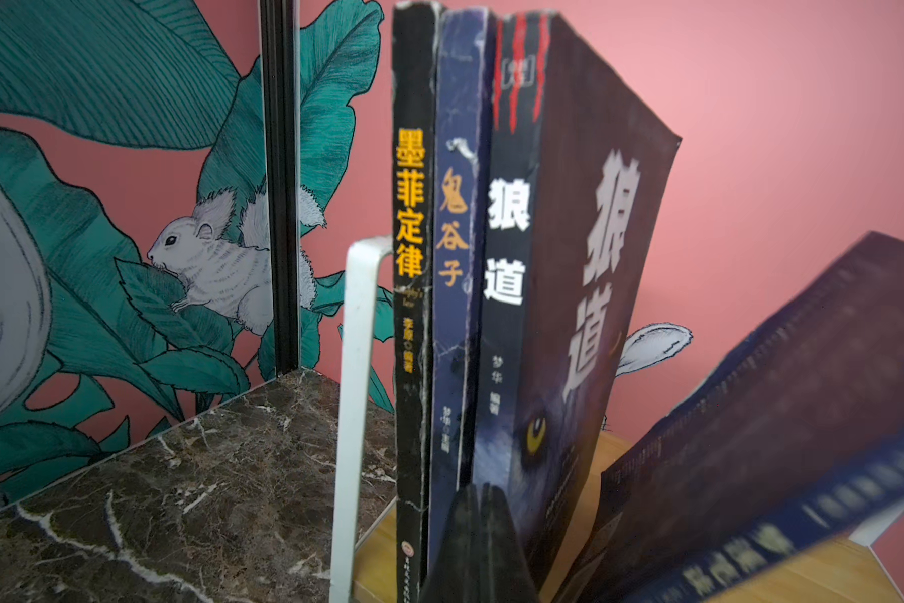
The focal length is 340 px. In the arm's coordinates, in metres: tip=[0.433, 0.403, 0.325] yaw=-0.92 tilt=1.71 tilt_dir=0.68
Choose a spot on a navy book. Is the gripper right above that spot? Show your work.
Navy book: at (467, 38)
Spot straight below the gripper: below the image
Gap right in the image ~ -0.021 m
Gap up in the image ~ 0.021 m
Image right, in the arm's axes = (cos(yaw), sin(yaw)) = (cos(-0.92), sin(-0.92)) = (0.606, -0.796)
Image up, in the arm's axes = (-sin(yaw), cos(yaw)) = (0.796, 0.606)
Move = gap right * image right + gap up * image up = -0.021 * (0.606, -0.796) + 0.021 * (0.796, 0.606) = (0.004, 0.029) m
Target = tip + move = (0.433, 0.403) + (0.004, 0.029) = (0.437, 0.432) m
Length of the move = sqrt(0.004**2 + 0.029**2) = 0.029 m
Lined up (within 0.02 m)? 0.029 >= 0.02, so no
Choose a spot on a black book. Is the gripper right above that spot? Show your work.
Black book: at (410, 430)
Spot straight below the gripper: below the image
Gap right in the image ~ -0.021 m
Gap up in the image ~ 0.025 m
Image right, in the arm's axes = (cos(yaw), sin(yaw)) = (cos(-0.92), sin(-0.92)) = (0.606, -0.796)
Image up, in the arm's axes = (-sin(yaw), cos(yaw)) = (0.796, 0.606)
Move = gap right * image right + gap up * image up = -0.021 * (0.606, -0.796) + 0.025 * (0.796, 0.606) = (0.007, 0.032) m
Target = tip + move = (0.433, 0.403) + (0.007, 0.032) = (0.440, 0.435) m
Length of the move = sqrt(0.007**2 + 0.032**2) = 0.033 m
Lined up (within 0.02 m)? 0.033 >= 0.02, so no
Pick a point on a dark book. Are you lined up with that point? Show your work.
Dark book: at (584, 149)
Spot straight below the gripper: below the image
Gap right in the image ~ 0.017 m
Gap up in the image ~ 0.034 m
Image right, in the arm's axes = (cos(yaw), sin(yaw)) = (cos(-0.92), sin(-0.92)) = (0.606, -0.796)
Image up, in the arm's axes = (-sin(yaw), cos(yaw)) = (0.796, 0.606)
Move = gap right * image right + gap up * image up = 0.017 * (0.606, -0.796) + 0.034 * (0.796, 0.606) = (0.037, 0.007) m
Target = tip + move = (0.433, 0.403) + (0.037, 0.007) = (0.470, 0.410) m
Length of the move = sqrt(0.037**2 + 0.007**2) = 0.038 m
Lined up (within 0.02 m)? 0.038 >= 0.02, so no
